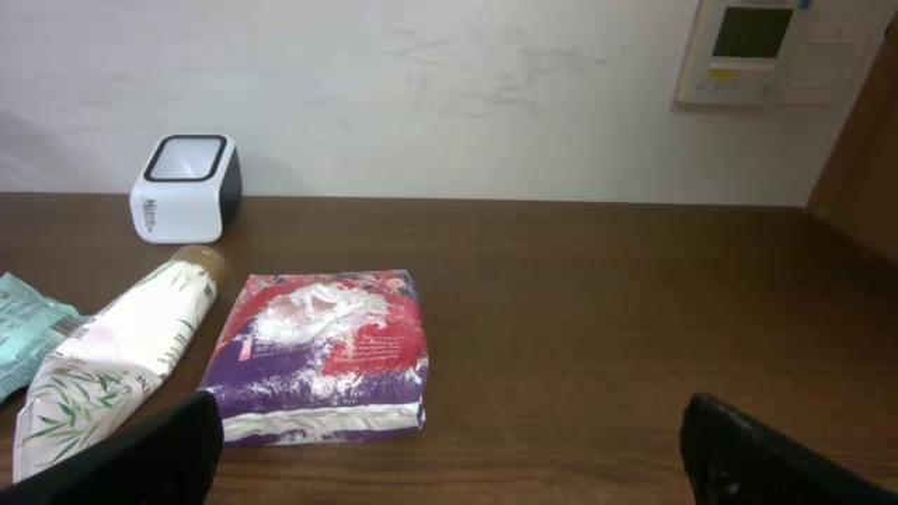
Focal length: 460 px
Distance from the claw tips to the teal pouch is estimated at 0.360 m.
